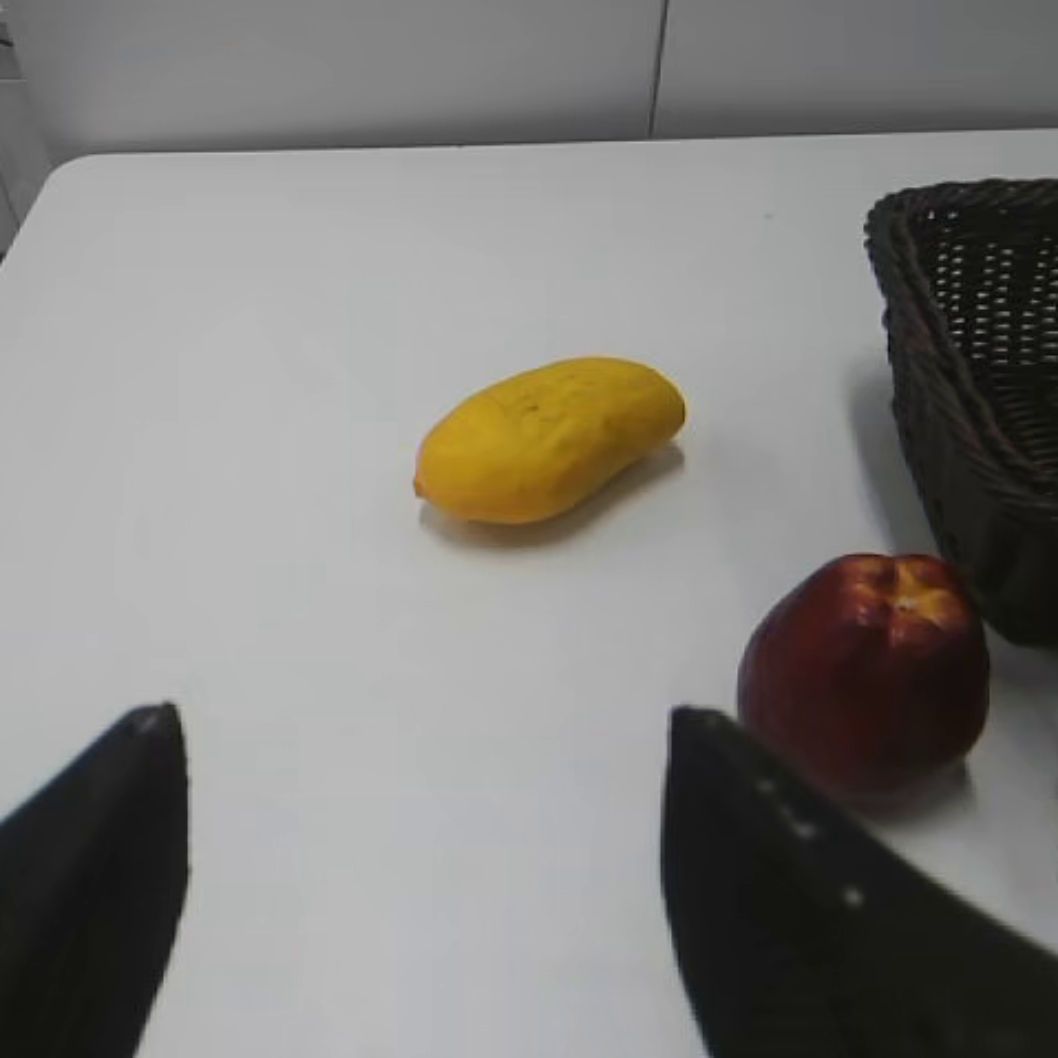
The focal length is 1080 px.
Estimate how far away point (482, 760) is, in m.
0.395
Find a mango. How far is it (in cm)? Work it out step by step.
Pixel: (542, 438)
Edge pixels: (437, 507), (649, 367)
Size in pixels = √((649 - 437)² + (507 - 367)²) = 254 px
Physical size ≈ 11.3 cm
Depth = focal length · physical size / size in pixels = 1080 · 11.3 / 254 = 48.0 cm
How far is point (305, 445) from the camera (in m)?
0.515
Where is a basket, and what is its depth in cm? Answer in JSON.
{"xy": [988, 268], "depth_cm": 46.8}
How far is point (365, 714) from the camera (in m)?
0.412
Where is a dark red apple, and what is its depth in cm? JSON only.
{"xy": [862, 681], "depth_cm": 34.0}
